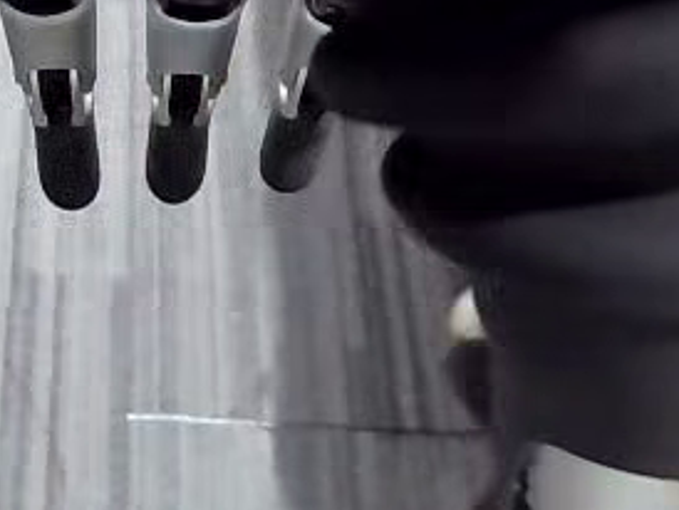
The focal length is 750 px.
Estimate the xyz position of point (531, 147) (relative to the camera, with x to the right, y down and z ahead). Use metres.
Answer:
(0.014, -0.008, 0.061)

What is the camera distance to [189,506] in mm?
587

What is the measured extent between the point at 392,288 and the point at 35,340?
343 mm

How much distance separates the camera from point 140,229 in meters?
0.679

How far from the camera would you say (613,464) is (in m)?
0.078

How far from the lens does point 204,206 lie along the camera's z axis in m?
0.713

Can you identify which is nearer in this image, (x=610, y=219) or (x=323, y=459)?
(x=610, y=219)

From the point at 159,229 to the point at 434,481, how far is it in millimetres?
335

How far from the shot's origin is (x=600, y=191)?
0.204 feet

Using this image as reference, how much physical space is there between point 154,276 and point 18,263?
0.399ft

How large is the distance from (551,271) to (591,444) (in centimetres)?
2.2

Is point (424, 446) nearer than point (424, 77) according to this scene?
No

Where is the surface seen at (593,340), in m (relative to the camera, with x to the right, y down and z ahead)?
(0.022, 0.008, 0.070)

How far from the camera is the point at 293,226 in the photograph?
2.427 ft

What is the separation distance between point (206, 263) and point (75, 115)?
1.721ft

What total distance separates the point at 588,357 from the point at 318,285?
0.650 m

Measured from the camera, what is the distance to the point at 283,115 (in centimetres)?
16.0

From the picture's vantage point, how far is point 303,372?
0.675 m

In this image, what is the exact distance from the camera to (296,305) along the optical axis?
70.1cm

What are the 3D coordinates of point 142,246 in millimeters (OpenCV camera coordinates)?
(-182, -8, 673)
